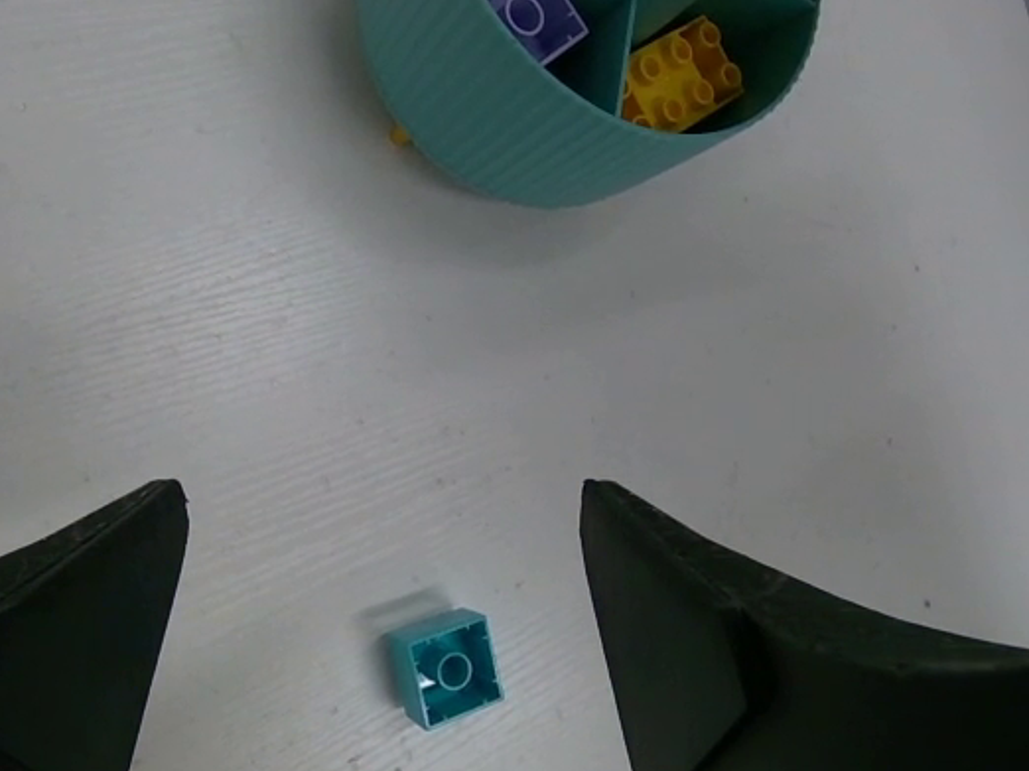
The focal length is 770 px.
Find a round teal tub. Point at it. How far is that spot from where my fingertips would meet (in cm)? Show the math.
Where the fingertips would meet: pixel (377, 497), depth ~ 14.9 cm
Round teal tub: pixel (521, 107), depth ~ 22.9 cm
Forward = object depth - fingertip depth = 22.9 - 14.9 = 8.0 cm
Right of the fingertips ~ 4.0 cm
Down from the fingertips ~ -10.7 cm
Total distance = sqrt(forward**2 + right**2 + down**2) = sqrt(8.0**2 + 4.0**2 + (-10.7)**2) = 13.9 cm
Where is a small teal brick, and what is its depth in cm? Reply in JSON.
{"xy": [442, 669], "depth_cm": 27.9}
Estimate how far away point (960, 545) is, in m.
0.412
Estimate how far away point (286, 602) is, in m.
0.271
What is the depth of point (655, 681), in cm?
10.4
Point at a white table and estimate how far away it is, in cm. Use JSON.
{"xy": [68, 225], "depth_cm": 25.4}
